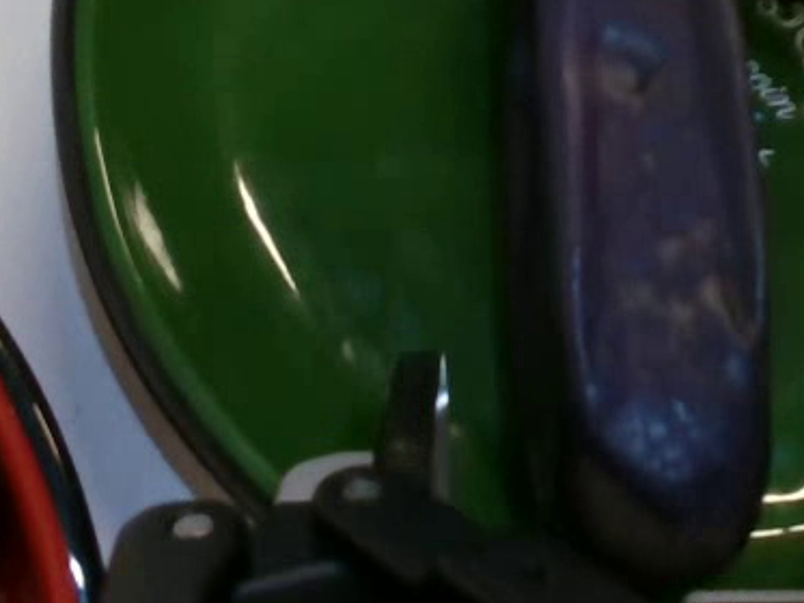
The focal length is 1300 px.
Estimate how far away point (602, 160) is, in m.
0.21
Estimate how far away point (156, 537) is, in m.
0.12
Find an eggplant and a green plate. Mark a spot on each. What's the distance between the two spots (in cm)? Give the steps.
Eggplant: pixel (634, 225), depth ≈ 20.7 cm
Green plate: pixel (281, 33), depth ≈ 25.1 cm
Gap in the image plane ≈ 7.2 cm
Depth gap = 25.1 - 20.7 = 4.4 cm
Total distance = √(gap in the image plane² + depth gap²) = √(7.2² + 4.4²) = 8.4 cm
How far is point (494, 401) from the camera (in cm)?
23.5
